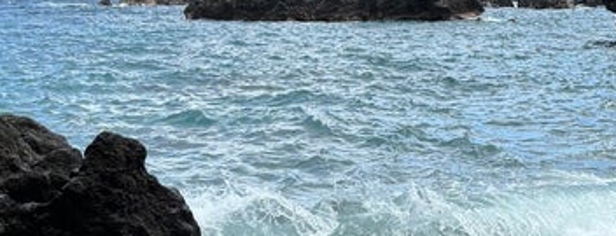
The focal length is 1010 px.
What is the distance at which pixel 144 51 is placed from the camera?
122ft

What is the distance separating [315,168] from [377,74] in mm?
14697

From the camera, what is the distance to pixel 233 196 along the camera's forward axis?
39.2 ft

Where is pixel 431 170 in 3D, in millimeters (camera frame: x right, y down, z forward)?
(1733, 739, 14111)

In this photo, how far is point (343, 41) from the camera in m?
46.6

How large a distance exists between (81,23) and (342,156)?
5523 cm

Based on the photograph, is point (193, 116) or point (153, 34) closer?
point (193, 116)

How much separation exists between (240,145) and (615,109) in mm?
8428

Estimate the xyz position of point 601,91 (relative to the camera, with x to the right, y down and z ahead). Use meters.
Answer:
(7.04, -0.64, 23.77)

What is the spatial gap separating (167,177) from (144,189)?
9357 millimetres

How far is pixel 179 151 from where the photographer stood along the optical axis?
15.7 meters

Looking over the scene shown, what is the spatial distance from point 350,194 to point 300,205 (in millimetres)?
992

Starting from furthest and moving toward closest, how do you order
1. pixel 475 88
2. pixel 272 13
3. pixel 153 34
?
pixel 272 13
pixel 153 34
pixel 475 88

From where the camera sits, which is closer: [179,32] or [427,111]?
[427,111]

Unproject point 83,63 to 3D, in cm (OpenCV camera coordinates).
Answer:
(-674, -163, 3134)

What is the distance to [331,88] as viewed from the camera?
24.5m

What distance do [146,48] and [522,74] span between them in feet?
52.9

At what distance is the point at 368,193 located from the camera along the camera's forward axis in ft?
40.8

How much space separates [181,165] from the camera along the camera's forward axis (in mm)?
14437

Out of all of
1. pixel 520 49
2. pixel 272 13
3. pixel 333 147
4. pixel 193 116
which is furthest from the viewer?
pixel 272 13

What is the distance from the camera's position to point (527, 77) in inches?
1097

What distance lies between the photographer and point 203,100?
71.9 ft

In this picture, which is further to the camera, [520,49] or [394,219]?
[520,49]
